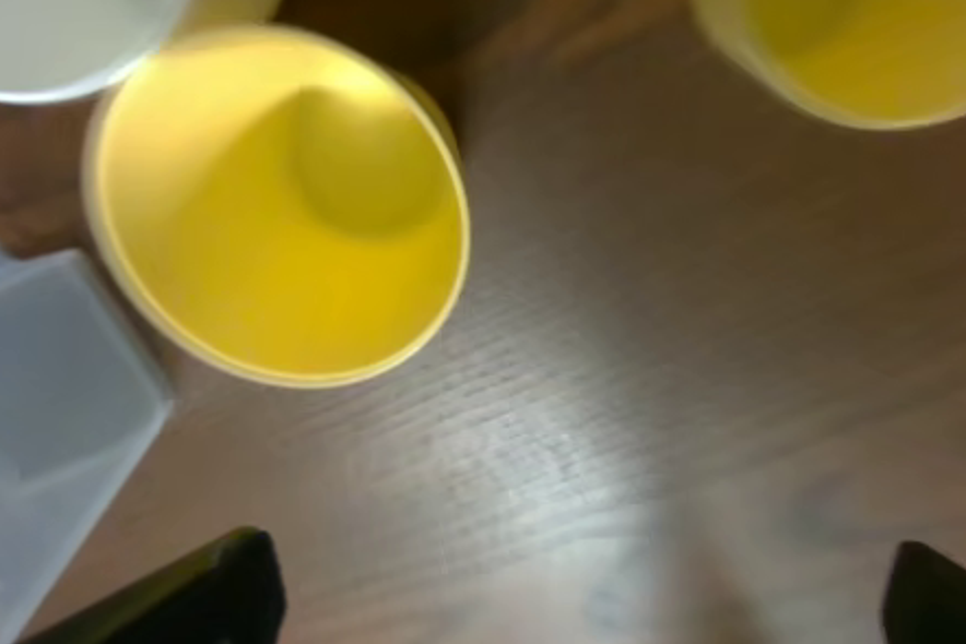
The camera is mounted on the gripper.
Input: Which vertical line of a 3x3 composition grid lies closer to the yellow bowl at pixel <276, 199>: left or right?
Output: Left.
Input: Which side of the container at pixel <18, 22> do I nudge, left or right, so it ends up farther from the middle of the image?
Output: Right.
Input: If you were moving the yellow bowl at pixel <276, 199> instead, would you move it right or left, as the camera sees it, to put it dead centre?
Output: Right.
